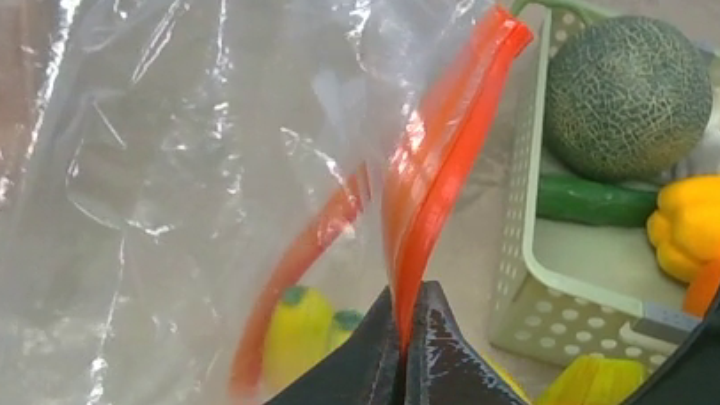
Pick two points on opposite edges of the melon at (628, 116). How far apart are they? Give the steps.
Real size ≈ 10.8 cm
Endpoints: (628, 16), (628, 178)
Size in the image = 178 − 16 = 162 px
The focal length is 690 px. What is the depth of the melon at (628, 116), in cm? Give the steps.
Distance from the camera = focal length × real size / size in the image = 690 × 10.8 / 162 = 46.0 cm
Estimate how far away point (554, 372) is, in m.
0.398
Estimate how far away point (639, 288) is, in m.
0.459
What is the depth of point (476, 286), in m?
0.426
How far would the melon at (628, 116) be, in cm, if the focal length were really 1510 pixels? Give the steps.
Distance from the camera = focal length × real size / size in the image = 1510 × 10.8 / 162 = 100.7 cm
